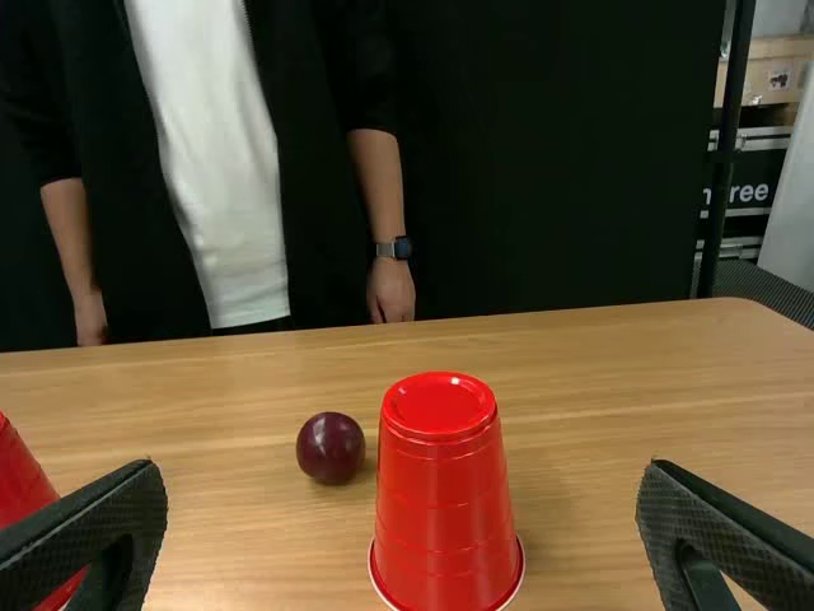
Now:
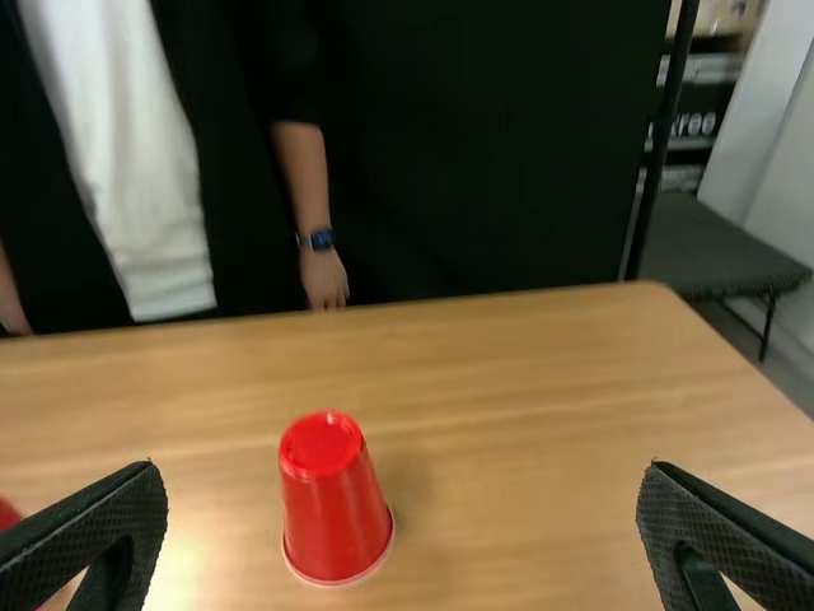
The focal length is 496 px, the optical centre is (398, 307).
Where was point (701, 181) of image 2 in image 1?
[760, 249]
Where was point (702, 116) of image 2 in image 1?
[754, 187]
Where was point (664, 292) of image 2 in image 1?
[755, 304]
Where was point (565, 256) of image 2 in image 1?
[625, 287]
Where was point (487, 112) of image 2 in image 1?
[535, 129]
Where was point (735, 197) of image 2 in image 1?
[799, 268]
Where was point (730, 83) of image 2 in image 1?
[780, 150]
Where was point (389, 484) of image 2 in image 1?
hidden
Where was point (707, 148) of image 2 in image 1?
[764, 214]
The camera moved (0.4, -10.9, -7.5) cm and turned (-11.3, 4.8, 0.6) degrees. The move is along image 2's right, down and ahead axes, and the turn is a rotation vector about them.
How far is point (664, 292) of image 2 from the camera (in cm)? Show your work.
Same point in image 1: (755, 304)
Lens distortion: small
Without the rotation = (755, 304) rotated by (11.3, -4.8, -0.6) degrees = (701, 204)
Parallax in y = 204 - 292 = -88 px
Pixels from centre = 204 - 307 = -103 px
Depth = (focal length * move down - pixels from centre * move ahead) / parallax = (496 * (-10.9) - (-103) * (-7.5)) / (-88) = (-5406.4 - 772.5) / (-88) = -6178.9 / (-88) = 70.2 cm
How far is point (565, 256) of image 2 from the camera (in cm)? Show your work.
Same point in image 1: (625, 287)
Lens distortion: small
Without the rotation = (625, 287) rotated by (11.3, -4.8, -0.6) degrees = (581, 187)
Parallax in y = 187 - 256 = -69 px
Pixels from centre = 187 - 307 = -120 px
Depth = (focal length * move down - pixels from centre * move ahead) / parallax = (496 * (-10.9) - (-120) * (-7.5)) / (-69) = (-5406.4 - 900) / (-69) = -6306.4 / (-69) = 91.4 cm
